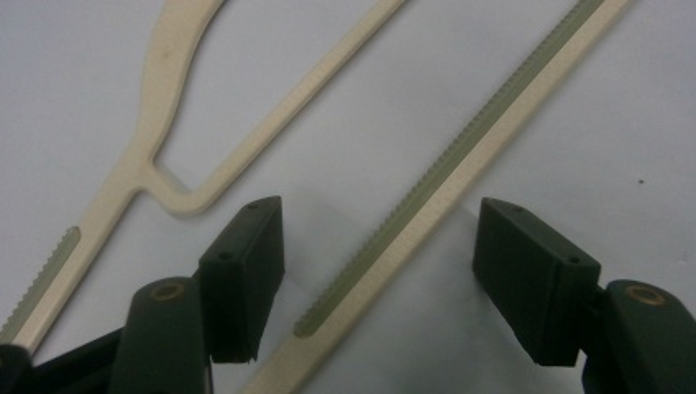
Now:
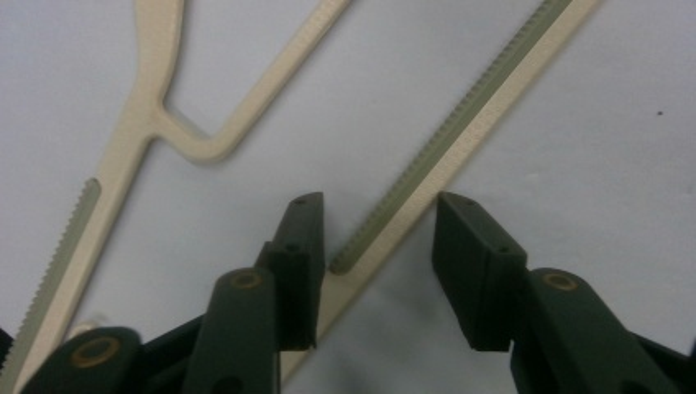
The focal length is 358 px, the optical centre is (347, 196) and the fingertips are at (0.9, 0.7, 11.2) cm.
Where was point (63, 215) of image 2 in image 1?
[39, 262]
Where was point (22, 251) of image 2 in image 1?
out of view
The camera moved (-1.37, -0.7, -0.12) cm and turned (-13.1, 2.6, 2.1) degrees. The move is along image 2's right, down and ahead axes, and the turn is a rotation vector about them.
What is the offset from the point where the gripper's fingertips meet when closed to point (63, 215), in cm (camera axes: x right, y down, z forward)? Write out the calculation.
Match in image 1: (39, 262)
Lens distortion: small
Without the rotation = (39, 262) rotated by (13.1, -2.6, -2.1) degrees = (17, 192)
Shift in x = 17 - 63 = -46 px
Pixels from centre = 17 - 347 = -330 px
Depth = (focal length · move right - pixels from centre · move ahead) / shift = (358 · (-1.37) - (-330) · (-0.12)) / (-46) = (-490.46 - 39.6) / (-46) = -530.06 / (-46) = 11.5 cm
Right of the camera = (x - centre x) · depth / focal length = (63 - 347) · 11.5 / 358 = -9.1 cm
Down from the camera = (y - centre y) · depth / focal length = (215 - 196) · 11.5 / 358 = 0.6 cm
From the fingertips = (right, down, depth) - fingertips = (-9.1, 0.6, 11.5) - (0.9, 0.7, 11.2) = (-10.0, -0.1, 0.3) cm
Between the fingers? no
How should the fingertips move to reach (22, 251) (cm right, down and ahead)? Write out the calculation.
Match in image 1: out of view, so can't triangulate
Estimated depth ≈ 11.8 cm
Right of the camera = (x - centre x) · depth / focal length = (22 - 347) · 11.8 / 358 = -10.7 cm
Down from the camera = (y - centre y) · depth / focal length = (251 - 196) · 11.8 / 358 = 1.8 cm
From the fingertips = (right, down, depth) - fingertips = (-10.7, 1.8, 11.8) - (0.9, 0.7, 11.2) = (-11.6, 1.1, 0.6) cm
Between the fingers? no
